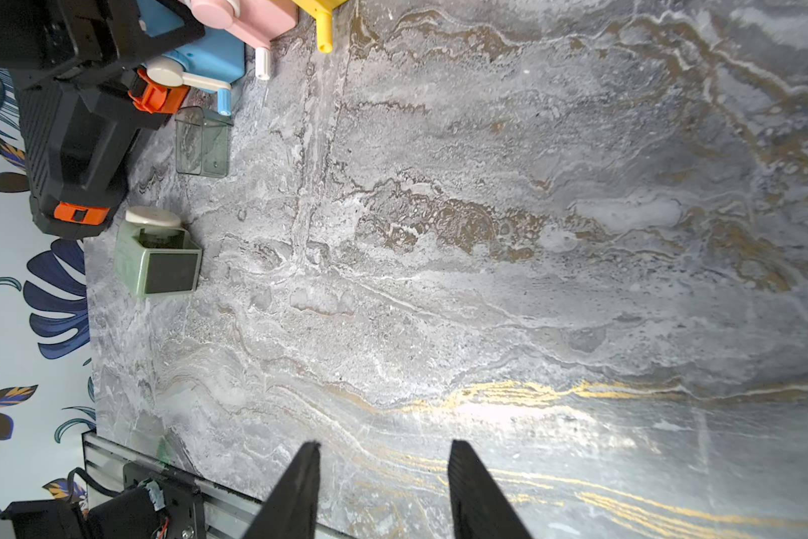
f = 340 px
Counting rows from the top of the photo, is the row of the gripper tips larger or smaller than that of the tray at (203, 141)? larger
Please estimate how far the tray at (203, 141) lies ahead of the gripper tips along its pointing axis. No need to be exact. around 31 centimeters
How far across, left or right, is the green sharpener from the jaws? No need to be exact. left: 22 centimeters
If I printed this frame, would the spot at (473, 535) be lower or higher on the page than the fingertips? lower
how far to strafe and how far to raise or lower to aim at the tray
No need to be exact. left: 20 centimeters / up: 4 centimeters
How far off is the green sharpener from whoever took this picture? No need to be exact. around 32 centimeters
